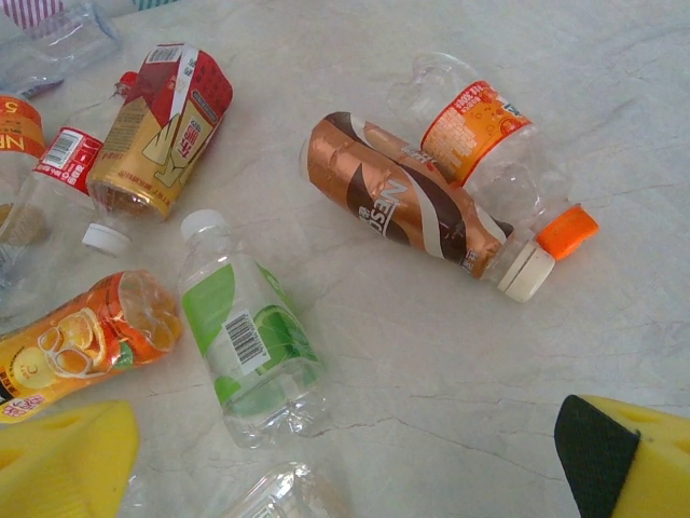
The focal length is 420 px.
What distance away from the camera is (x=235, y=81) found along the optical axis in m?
0.411

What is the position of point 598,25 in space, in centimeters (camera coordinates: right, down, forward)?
(19.7, -17.9, 31.9)

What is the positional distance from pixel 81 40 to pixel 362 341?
0.469m

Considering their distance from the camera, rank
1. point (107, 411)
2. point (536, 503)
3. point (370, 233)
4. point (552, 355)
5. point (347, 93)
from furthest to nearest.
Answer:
1. point (347, 93)
2. point (370, 233)
3. point (552, 355)
4. point (536, 503)
5. point (107, 411)

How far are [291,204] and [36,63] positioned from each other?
384mm

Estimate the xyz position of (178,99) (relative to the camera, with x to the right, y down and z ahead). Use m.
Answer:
(-0.128, -0.127, 0.334)

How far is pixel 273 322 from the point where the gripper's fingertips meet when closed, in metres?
0.148

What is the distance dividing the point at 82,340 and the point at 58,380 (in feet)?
0.119

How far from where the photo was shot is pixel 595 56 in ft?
1.014

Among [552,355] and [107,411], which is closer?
[107,411]

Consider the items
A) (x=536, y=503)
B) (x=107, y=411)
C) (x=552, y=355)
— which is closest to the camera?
(x=107, y=411)

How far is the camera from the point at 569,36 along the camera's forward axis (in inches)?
12.69

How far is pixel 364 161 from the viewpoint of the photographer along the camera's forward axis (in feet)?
0.827

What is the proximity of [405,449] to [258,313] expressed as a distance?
0.114 m

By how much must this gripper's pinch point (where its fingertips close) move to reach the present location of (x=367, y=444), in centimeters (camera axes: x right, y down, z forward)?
(1.4, 7.2, 15.3)

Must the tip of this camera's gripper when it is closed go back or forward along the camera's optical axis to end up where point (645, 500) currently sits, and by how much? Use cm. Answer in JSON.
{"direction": "back", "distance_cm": 2.6}

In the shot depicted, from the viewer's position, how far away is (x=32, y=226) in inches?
14.25

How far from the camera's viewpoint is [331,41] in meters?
0.395

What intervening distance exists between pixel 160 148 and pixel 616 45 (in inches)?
13.72

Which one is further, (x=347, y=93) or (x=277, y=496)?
(x=347, y=93)

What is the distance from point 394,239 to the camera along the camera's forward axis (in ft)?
0.870

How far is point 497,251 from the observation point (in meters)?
0.234

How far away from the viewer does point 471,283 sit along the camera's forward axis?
10.52 inches

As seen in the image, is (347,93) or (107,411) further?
(347,93)

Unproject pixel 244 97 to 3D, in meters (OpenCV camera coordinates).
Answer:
(-0.090, -0.153, 0.397)

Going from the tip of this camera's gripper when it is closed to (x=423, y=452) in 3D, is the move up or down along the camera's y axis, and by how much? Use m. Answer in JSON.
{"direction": "down", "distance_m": 0.072}

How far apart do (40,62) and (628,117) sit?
22.90 inches
